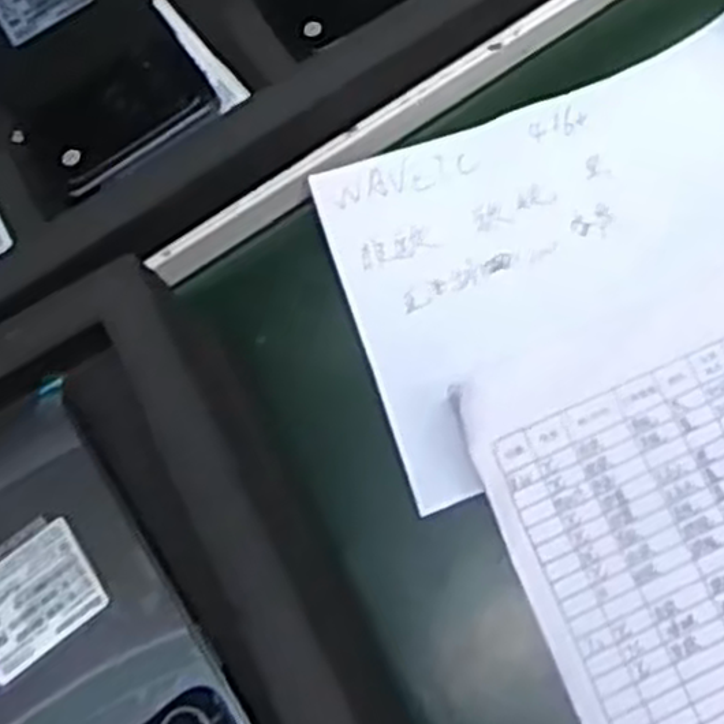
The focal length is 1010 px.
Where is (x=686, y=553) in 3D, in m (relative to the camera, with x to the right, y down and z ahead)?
(0.118, 0.069, 0.365)

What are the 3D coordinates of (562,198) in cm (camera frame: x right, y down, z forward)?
(8.4, -6.9, 41.5)

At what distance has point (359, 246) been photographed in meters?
0.426

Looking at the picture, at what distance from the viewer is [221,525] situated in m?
0.352

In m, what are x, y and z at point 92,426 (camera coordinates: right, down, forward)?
(-0.093, 0.021, 0.388)

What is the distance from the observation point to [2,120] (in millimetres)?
459

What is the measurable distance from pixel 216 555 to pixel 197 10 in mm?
242

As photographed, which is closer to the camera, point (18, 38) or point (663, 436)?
point (663, 436)

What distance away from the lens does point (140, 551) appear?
0.365m

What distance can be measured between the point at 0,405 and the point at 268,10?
19.2cm

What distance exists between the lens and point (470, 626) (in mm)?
381

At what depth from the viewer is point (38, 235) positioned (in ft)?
1.339

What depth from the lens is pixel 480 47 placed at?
421mm

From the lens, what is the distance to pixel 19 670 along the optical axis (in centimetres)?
36.4

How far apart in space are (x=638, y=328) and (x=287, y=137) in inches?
6.38

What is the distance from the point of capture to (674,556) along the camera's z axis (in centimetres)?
36.6

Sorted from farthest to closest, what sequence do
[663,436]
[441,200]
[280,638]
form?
[441,200] > [663,436] > [280,638]

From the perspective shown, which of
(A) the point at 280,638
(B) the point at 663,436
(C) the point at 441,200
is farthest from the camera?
(C) the point at 441,200

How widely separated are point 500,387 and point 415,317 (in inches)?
1.92

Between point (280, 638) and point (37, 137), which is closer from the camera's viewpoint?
point (280, 638)

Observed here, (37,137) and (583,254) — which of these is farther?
(37,137)

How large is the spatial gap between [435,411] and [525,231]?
0.084 metres

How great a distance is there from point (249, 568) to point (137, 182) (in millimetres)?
161
